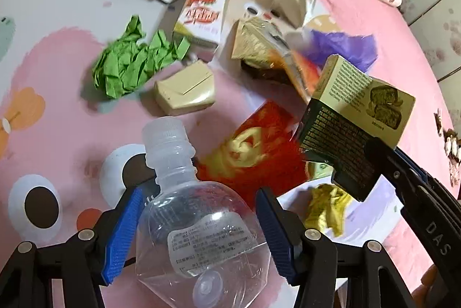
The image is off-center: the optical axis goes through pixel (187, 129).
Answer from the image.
Operator: Output the position of the red packet relative to the camera: x, y, z in millimetres, axes x right, y down, z forward.
Robot: 44, 17, 161
